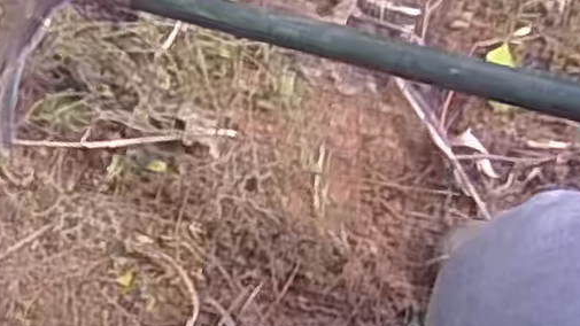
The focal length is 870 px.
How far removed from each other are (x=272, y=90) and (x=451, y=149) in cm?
17.2

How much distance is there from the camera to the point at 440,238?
0.80m

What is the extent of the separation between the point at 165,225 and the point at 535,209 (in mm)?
425

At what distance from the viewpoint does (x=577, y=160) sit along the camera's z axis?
775mm

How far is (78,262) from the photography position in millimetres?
770

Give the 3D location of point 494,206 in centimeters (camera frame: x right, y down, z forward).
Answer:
(18.3, 3.8, 77.7)

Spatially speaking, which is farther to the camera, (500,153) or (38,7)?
(500,153)

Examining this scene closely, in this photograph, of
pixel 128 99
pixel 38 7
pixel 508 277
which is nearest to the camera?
pixel 508 277

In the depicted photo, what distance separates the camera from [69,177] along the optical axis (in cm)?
78.0

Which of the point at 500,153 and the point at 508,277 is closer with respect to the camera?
the point at 508,277

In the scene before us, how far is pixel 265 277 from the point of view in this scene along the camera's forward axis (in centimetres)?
76.8

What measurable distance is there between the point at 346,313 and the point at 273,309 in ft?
0.21

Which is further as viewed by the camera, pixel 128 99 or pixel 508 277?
pixel 128 99

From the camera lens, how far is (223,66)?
0.79m

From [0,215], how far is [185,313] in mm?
185

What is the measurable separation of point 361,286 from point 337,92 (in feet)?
0.59

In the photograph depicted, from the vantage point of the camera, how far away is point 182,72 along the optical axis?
786 mm

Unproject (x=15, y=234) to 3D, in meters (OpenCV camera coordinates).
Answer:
(-0.240, 0.062, 0.772)

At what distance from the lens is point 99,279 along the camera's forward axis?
76.7 centimetres

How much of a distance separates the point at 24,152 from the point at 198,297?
201 millimetres

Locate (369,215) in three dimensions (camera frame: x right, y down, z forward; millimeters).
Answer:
(73, 48, 804)

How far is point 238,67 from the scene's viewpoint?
79.5 centimetres

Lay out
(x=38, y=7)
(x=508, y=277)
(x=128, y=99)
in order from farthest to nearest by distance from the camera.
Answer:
(x=128, y=99)
(x=38, y=7)
(x=508, y=277)
